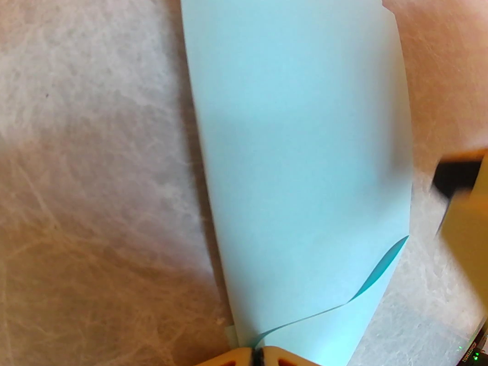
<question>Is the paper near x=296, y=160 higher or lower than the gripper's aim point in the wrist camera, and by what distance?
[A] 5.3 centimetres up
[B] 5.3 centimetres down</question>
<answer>[A]</answer>
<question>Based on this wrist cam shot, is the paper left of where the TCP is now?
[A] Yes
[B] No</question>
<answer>[B]</answer>
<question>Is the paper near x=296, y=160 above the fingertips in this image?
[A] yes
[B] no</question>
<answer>[A]</answer>
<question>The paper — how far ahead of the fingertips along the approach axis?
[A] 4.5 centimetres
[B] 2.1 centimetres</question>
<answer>[B]</answer>
